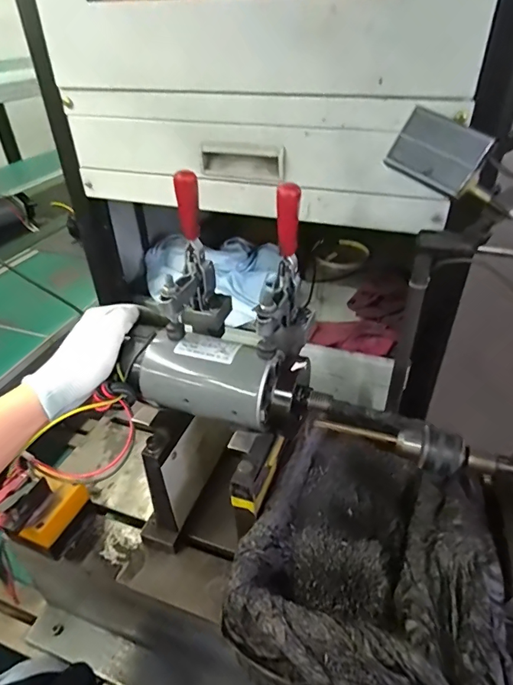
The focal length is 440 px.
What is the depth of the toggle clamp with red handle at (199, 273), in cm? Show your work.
Edge pixels: (175, 173), (220, 337)
Real size ≈ 16.7 cm
Size in the image = √((220 - 175)² + (337 - 173)²) = 170 px
Distance = focal length · real size / size in the image = 440 · 16.7 / 170 = 43.2 cm
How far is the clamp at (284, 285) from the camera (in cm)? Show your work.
Edge pixels: (285, 182), (285, 356)
Real size ≈ 15.8 cm
Size in the image = 356 - 182 = 174 px
Distance = focal length · real size / size in the image = 440 · 15.8 / 174 = 40.0 cm
